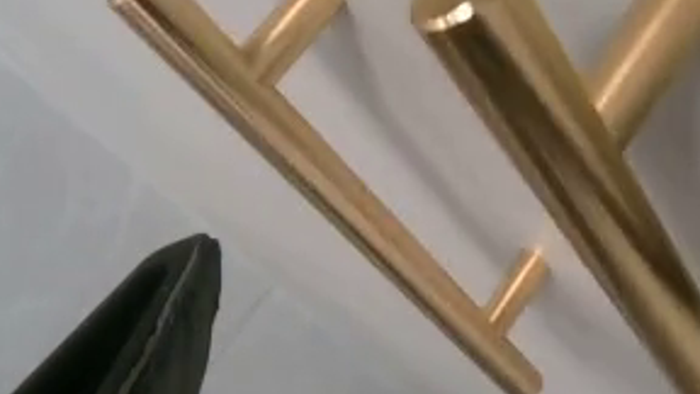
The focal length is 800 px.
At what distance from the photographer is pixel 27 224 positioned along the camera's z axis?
55.7cm

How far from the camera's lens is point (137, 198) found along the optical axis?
0.588 m

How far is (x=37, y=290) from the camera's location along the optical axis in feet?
1.860

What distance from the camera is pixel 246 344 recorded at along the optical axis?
0.648 m

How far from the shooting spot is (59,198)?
1.850 ft

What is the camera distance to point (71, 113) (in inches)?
21.56
